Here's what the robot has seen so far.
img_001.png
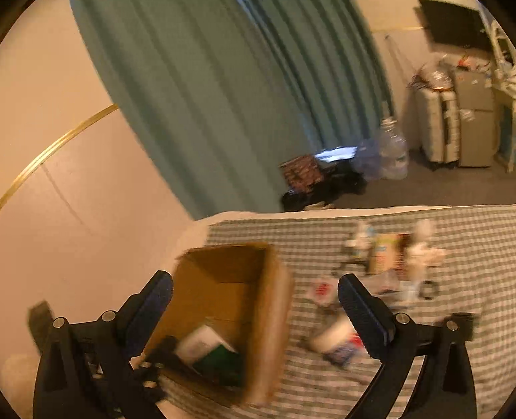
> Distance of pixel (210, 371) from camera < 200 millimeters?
No.
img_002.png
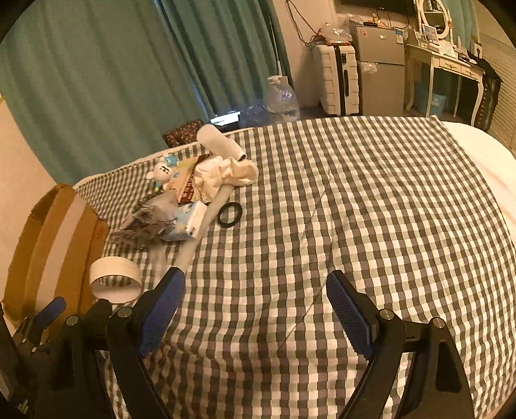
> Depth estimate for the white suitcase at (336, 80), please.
Estimated at 1185 millimeters.
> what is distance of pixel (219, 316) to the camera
It's about 205 millimeters away.
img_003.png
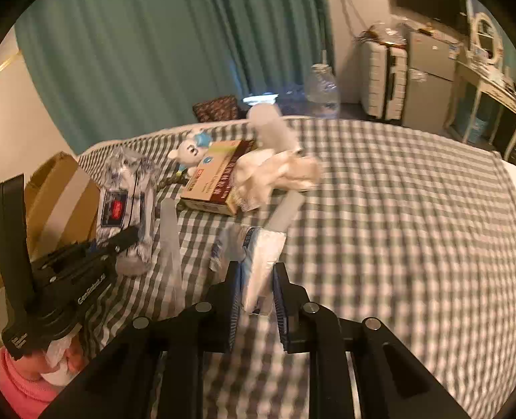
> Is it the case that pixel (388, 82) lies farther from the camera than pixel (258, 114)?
Yes.
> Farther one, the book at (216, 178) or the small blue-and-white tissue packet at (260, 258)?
Probably the book.
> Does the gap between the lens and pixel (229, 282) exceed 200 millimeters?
No.
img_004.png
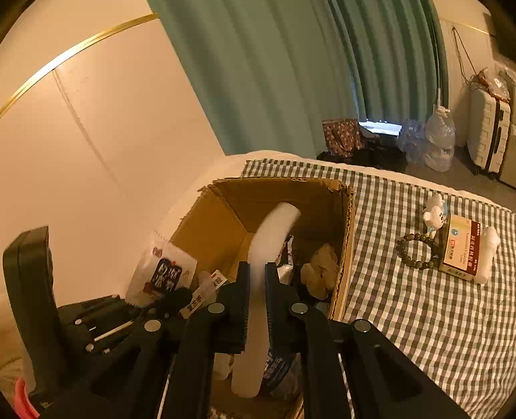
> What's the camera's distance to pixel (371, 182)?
It's about 381 millimeters away.
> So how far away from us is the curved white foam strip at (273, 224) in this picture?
160 millimeters, roughly.
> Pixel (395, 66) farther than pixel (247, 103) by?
Around 369 millimeters, I think.
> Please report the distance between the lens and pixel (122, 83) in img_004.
Close to 351 millimeters.
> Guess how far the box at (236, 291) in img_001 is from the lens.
It's roughly 467 millimeters from the lens.
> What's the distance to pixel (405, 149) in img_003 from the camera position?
Maybe 244 millimeters.
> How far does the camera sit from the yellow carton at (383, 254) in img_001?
It's about 349 millimeters away.
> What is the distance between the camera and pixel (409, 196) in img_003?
That's 204 millimeters.
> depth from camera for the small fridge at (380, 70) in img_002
I'd say 1030 millimeters.
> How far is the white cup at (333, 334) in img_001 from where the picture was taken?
Roughly 259 millimeters.
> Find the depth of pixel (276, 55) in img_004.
I'd say 763 millimeters.
